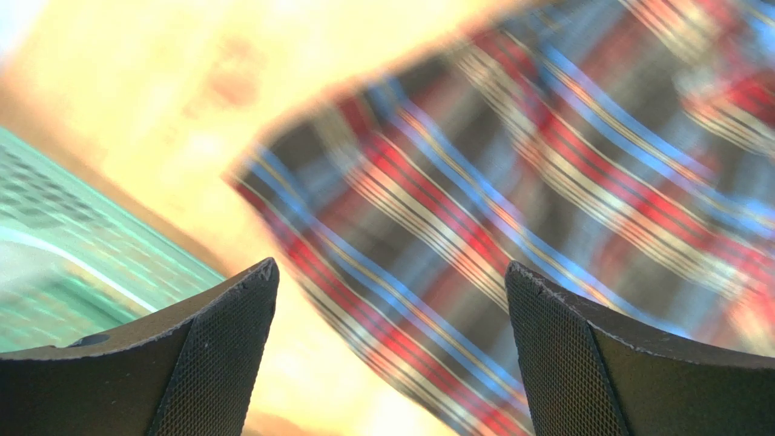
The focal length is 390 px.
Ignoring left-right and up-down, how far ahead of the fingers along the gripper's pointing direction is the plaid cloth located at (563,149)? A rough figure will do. The fingertips would draw level with the plaid cloth located at (563,149) after a forward move of 0.17 m.
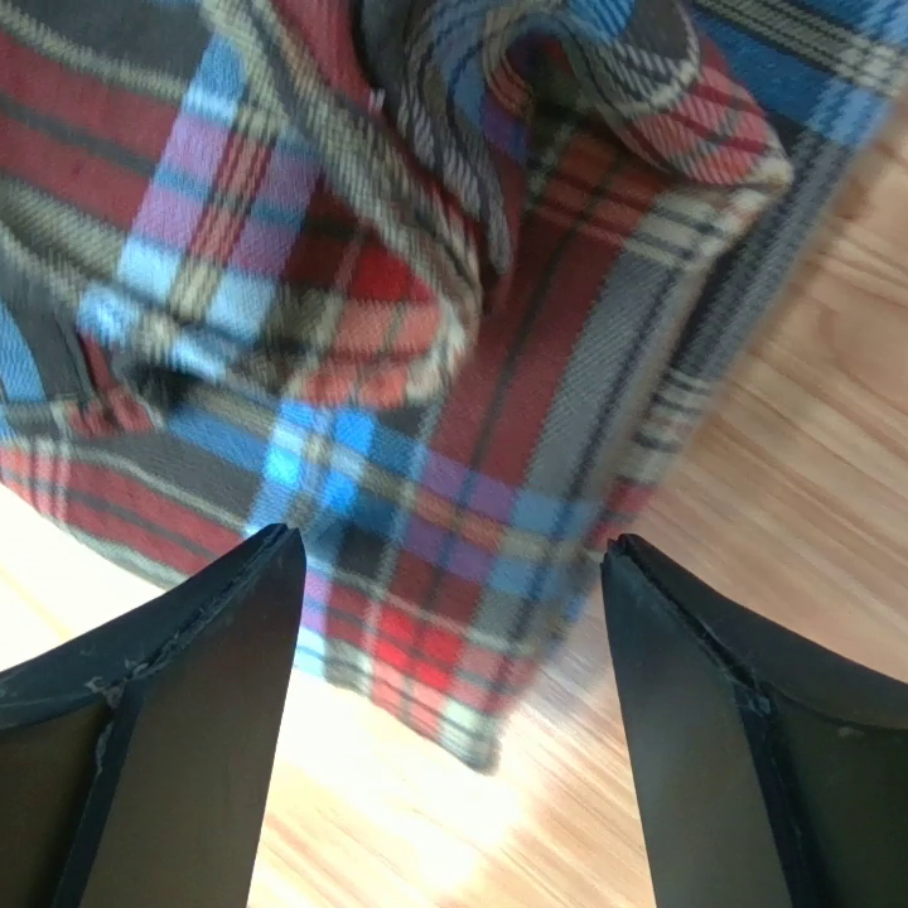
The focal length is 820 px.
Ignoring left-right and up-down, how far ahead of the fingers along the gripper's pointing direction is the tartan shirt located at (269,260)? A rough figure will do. The fingertips would draw level with the tartan shirt located at (269,260) after a forward move of 0.01 m.
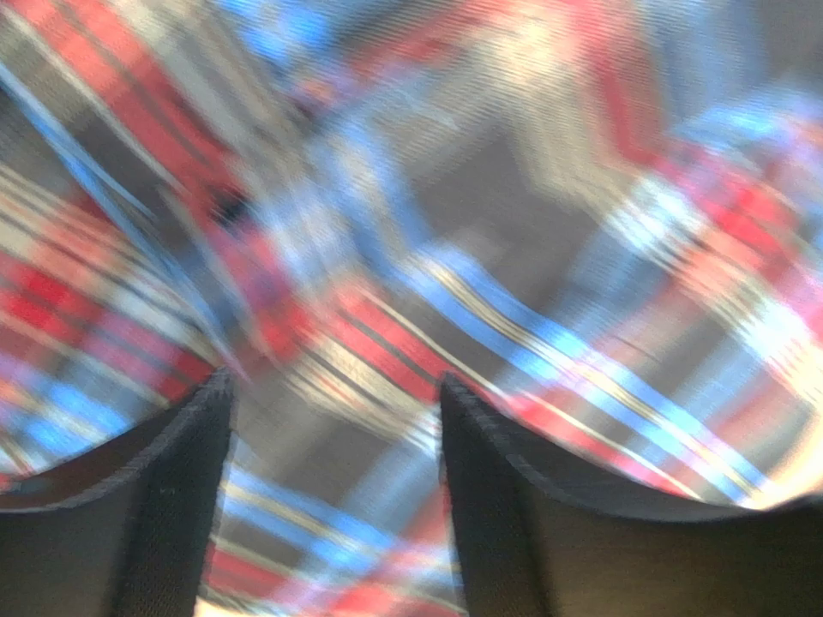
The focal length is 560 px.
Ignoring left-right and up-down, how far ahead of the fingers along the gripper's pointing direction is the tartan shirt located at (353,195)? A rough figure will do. The fingertips would draw level with the tartan shirt located at (353,195) after a forward move of 0.06 m.
